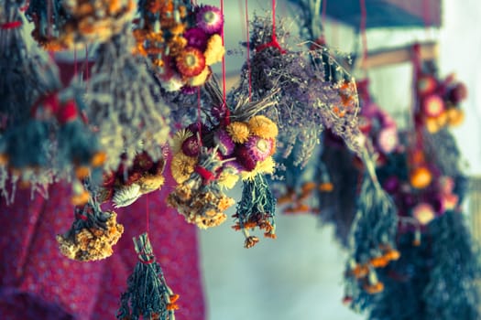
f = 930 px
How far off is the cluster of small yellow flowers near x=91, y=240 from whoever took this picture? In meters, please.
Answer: 1.7 m
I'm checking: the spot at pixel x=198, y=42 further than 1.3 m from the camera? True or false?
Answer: true
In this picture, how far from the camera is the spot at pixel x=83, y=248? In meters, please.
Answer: 1.7 m
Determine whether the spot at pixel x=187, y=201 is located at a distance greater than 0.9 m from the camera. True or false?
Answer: true
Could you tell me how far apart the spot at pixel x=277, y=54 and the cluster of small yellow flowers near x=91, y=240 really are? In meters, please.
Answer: 0.5 m
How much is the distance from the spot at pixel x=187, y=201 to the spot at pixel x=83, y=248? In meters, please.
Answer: 0.2 m
